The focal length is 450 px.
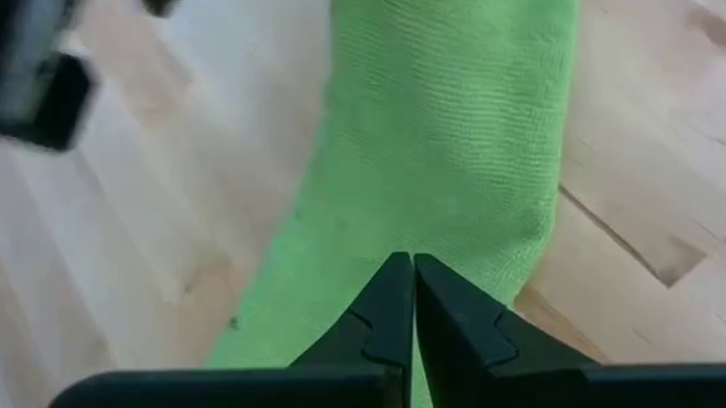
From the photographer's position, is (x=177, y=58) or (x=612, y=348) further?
(x=177, y=58)

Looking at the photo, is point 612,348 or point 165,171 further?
point 165,171

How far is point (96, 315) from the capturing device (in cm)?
25.9

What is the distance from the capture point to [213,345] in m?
0.225

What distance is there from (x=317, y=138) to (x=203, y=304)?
0.338 feet

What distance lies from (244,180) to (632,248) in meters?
0.180

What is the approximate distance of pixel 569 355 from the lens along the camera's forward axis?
62mm

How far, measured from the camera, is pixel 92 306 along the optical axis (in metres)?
0.261

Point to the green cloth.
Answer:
(451, 114)

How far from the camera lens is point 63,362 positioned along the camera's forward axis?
10.35 inches

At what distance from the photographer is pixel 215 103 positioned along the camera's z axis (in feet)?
0.816

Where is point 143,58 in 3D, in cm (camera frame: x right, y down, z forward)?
(-13.5, -9.0, 27.7)

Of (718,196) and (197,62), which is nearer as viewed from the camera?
(718,196)

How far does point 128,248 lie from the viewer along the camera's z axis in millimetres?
257

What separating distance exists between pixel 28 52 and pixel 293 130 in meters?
0.124

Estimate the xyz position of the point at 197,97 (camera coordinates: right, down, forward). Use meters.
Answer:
(-0.093, -0.060, 0.254)

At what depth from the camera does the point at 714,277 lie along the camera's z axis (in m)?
0.151

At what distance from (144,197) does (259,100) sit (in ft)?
0.293
